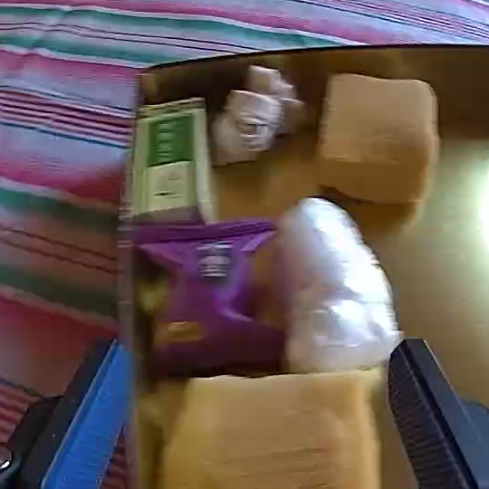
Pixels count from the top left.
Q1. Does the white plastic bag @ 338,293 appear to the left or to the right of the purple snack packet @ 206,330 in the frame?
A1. Right.

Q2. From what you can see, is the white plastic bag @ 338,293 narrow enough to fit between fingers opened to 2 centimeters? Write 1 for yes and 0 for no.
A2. 0

